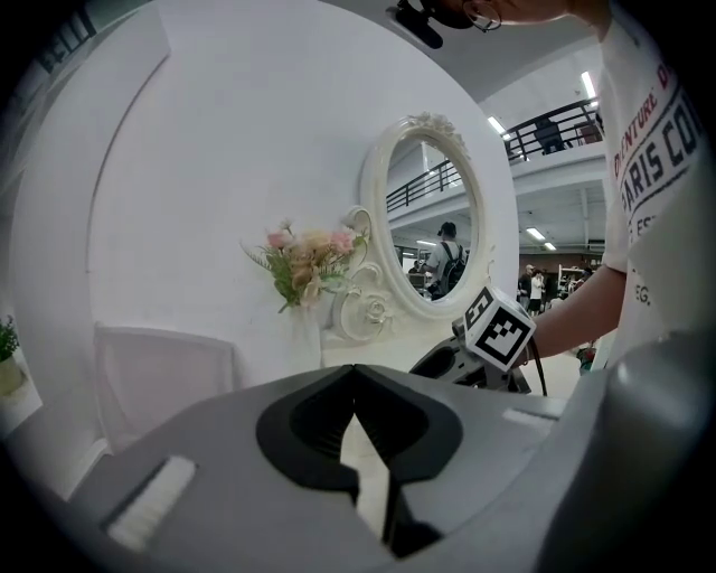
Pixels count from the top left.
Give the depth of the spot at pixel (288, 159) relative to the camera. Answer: Approx. 0.320 metres
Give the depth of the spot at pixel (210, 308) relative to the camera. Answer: Approx. 0.294 metres
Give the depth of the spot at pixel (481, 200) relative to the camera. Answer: Approx. 0.535 metres
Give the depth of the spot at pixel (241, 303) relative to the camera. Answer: Approx. 0.317 metres
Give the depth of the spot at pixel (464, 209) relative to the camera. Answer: Approx. 0.569 metres
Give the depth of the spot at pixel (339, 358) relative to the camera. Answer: Approx. 0.354 metres
